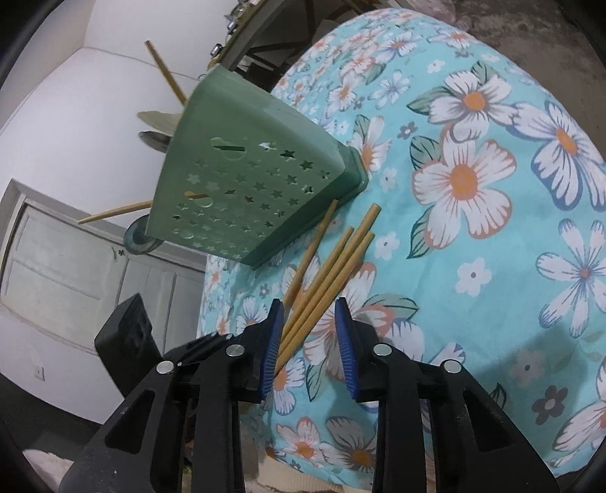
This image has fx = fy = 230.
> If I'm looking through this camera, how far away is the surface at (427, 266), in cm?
Roughly 11.1 centimetres.
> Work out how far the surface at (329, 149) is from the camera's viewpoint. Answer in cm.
Roughly 16.4 centimetres.
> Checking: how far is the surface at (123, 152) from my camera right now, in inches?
Roughly 45.7 inches.
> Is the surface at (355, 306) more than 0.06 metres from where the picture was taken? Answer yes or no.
Yes.
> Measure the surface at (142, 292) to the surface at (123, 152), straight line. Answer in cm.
Roughly 102.4 centimetres.
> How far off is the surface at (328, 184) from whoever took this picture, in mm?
Roughly 177 millimetres.
